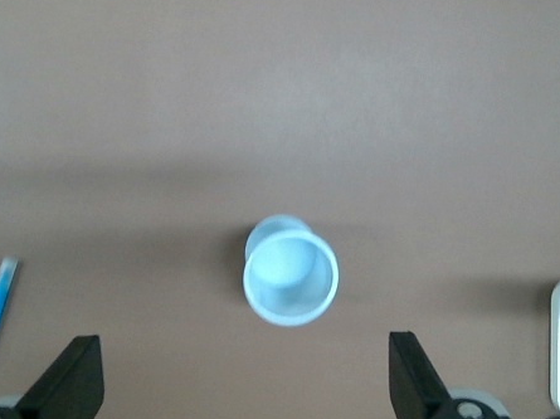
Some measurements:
(1) If the end effector travels 9 inches straight along where it's pointed, does it stop short of the pale blue cup at pixel (291, 276)? Return JSON.
Solution: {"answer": true}
(2) The gripper needs to line up with the pale blue cup at pixel (291, 276); what side-to-side move does that take in inches? Return JSON. Count right as positive.
Solution: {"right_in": 1.1}
